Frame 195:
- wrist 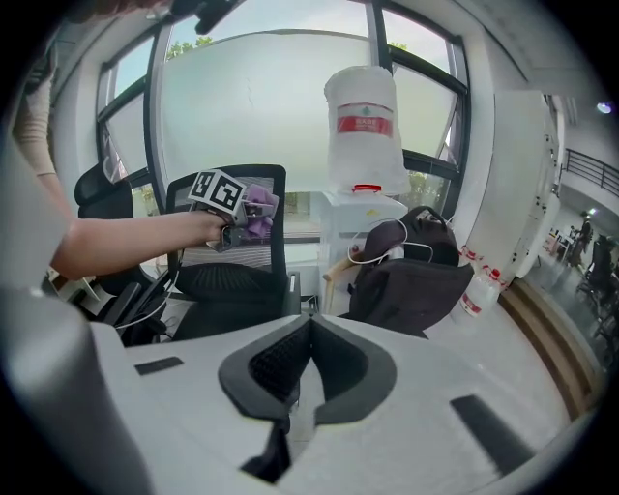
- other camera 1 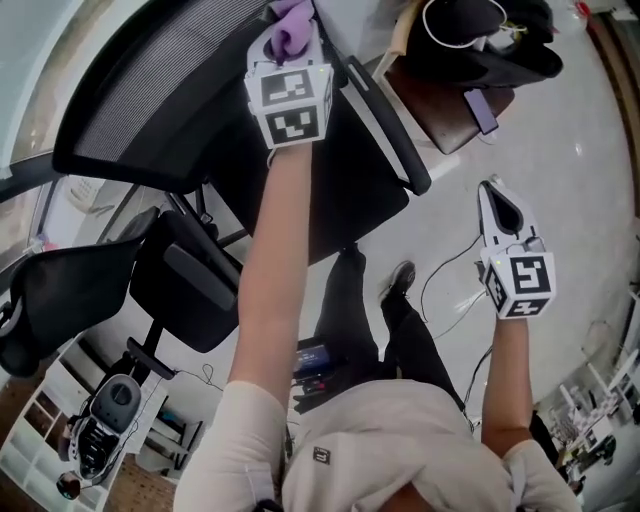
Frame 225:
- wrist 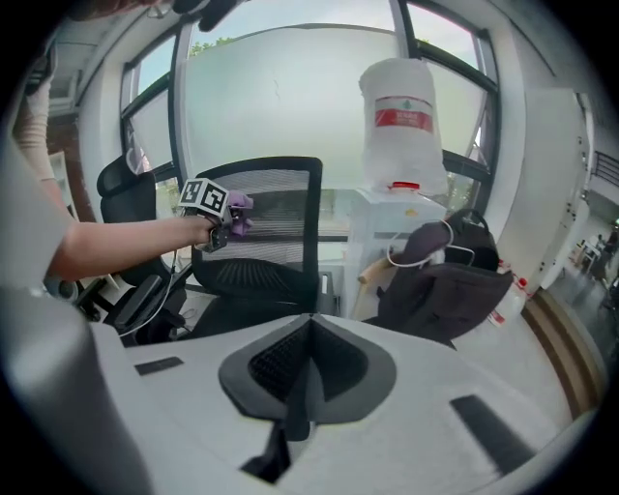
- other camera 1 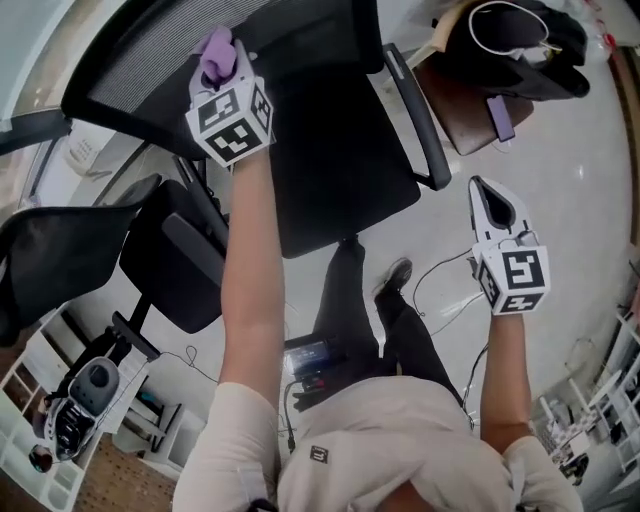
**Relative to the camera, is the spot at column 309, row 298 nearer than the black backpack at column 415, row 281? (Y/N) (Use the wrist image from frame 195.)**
N

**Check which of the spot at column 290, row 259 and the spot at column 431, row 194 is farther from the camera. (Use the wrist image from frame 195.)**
the spot at column 431, row 194

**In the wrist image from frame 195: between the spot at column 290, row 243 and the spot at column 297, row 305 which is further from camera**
the spot at column 290, row 243

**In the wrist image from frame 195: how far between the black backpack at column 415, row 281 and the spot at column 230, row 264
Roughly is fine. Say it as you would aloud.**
fifty-four centimetres

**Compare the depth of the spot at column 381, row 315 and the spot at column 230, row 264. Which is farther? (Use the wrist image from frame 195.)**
the spot at column 230, row 264

